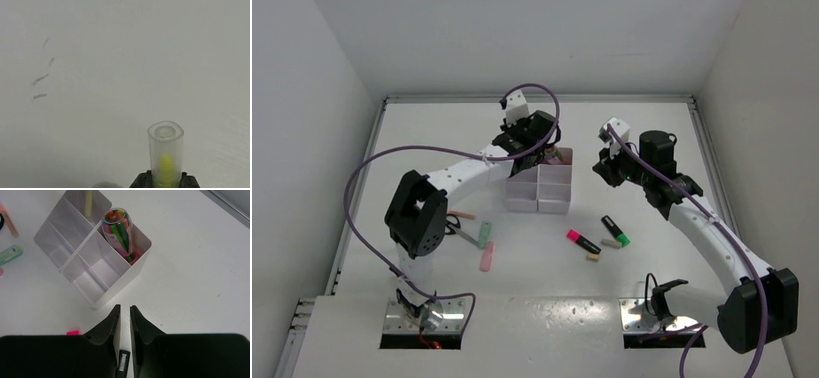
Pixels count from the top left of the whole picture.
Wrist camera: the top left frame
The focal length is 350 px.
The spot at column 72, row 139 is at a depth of 0.330 m.
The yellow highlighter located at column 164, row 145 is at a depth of 0.139 m.
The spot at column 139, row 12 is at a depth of 0.380 m.
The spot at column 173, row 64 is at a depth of 0.357 m.
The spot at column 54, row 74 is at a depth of 0.355 m.
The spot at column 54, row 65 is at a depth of 0.359 m.
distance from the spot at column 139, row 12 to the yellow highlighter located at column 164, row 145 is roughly 0.262 m
